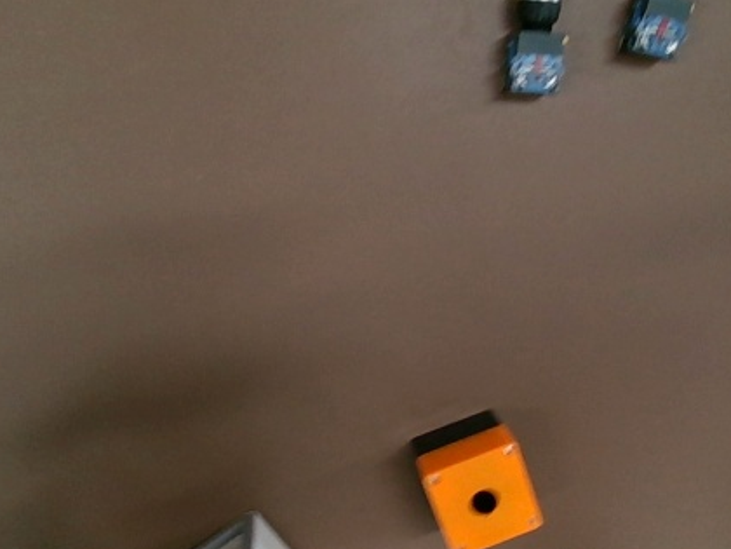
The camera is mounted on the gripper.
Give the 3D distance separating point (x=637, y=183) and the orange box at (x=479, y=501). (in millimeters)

271 millimeters

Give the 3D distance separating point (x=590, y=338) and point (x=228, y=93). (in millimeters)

331 millimeters

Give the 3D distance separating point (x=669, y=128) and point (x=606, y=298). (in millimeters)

137 millimeters

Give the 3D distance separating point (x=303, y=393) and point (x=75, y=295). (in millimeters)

180 millimeters

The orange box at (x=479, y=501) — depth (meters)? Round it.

0.50 meters

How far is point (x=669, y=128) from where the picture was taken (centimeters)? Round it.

50 centimeters

